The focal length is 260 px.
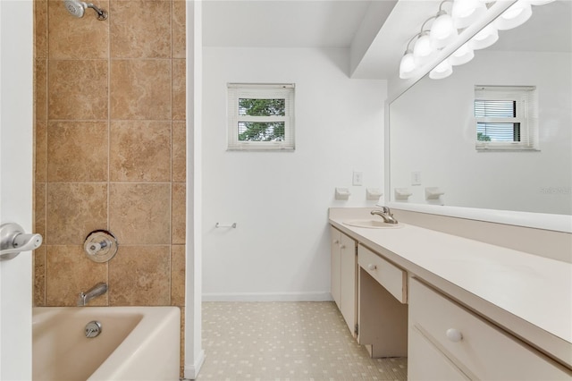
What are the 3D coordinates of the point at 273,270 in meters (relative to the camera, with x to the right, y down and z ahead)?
(-0.11, 0.72, 2.29)

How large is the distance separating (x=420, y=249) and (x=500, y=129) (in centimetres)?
67

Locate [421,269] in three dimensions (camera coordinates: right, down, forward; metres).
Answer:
(0.43, 0.25, 0.81)

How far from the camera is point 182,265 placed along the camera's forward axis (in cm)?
129

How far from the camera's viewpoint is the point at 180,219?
1293 millimetres

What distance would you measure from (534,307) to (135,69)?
1.70m

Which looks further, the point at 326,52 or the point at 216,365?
the point at 326,52

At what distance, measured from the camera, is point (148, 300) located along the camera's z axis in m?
1.28

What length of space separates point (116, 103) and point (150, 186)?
0.45 m

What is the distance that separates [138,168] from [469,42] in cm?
177

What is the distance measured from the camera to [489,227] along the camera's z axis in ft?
3.80

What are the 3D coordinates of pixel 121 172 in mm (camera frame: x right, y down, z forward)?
(-823, -91, 1277)

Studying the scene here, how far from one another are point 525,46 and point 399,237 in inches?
37.2

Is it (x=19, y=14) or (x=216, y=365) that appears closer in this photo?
(x=19, y=14)

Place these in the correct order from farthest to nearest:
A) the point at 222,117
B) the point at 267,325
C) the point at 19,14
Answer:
the point at 222,117
the point at 267,325
the point at 19,14

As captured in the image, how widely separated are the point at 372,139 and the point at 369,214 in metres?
0.67

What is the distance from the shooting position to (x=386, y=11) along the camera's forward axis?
1.57 metres

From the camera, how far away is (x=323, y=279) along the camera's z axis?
7.52 ft

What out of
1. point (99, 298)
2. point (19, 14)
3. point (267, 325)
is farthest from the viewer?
point (267, 325)

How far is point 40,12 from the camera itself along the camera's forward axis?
1.26 metres

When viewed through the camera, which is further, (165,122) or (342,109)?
(342,109)

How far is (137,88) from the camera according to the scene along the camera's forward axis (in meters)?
1.28

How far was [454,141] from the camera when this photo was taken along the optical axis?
1430 mm
